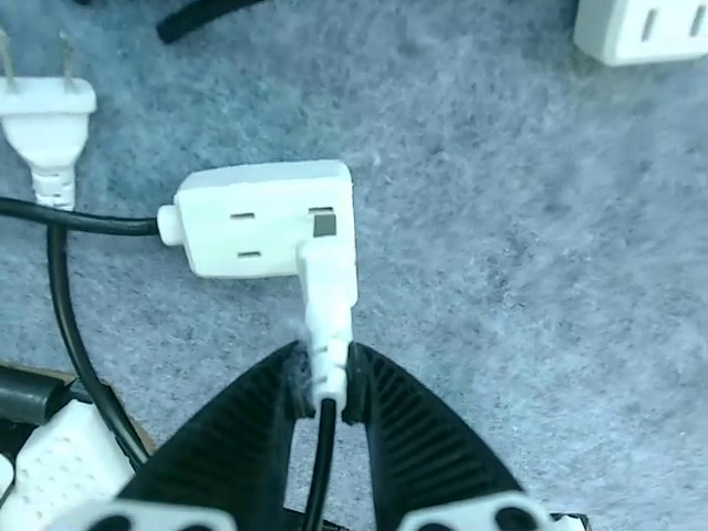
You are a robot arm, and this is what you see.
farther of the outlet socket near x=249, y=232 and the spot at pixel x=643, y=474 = the spot at pixel x=643, y=474
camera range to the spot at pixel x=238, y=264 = 0.148 meters
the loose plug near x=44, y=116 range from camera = 0.131 meters
